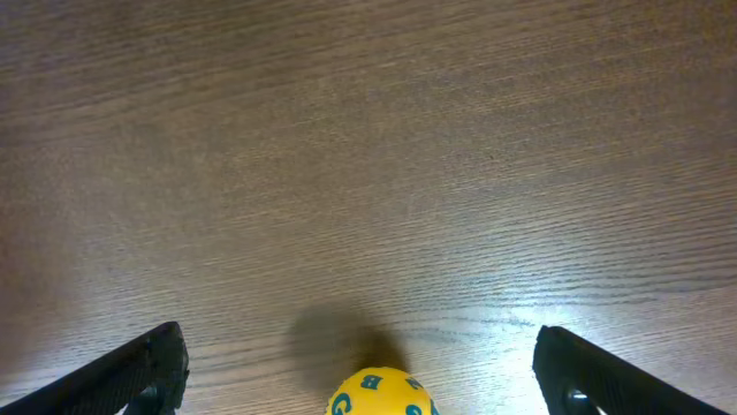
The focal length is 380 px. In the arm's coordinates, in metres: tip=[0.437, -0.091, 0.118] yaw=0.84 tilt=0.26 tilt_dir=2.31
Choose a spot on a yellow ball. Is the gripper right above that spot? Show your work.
Yellow ball: at (380, 392)
Spot straight below the gripper: (360, 229)
Gap right in the picture ~ 0.010 m
Gap up in the picture ~ -0.077 m
Picture right, in the arm's axes = (cos(yaw), sin(yaw)) = (cos(0.84), sin(0.84)) = (0.667, 0.745)
Picture up, in the arm's axes = (-sin(yaw), cos(yaw)) = (-0.745, 0.667)
Move = gap right * picture right + gap up * picture up = 0.010 * (0.667, 0.745) + (-0.077) * (-0.745, 0.667) = (0.064, -0.044) m
Goal = tip + move = (0.437, -0.091) + (0.064, -0.044) = (0.501, -0.135) m
Distance to move = sqrt(0.064**2 + (-0.044)**2) = 0.078 m
Lined up (within 0.02 m)? 0.078 >= 0.02, so no
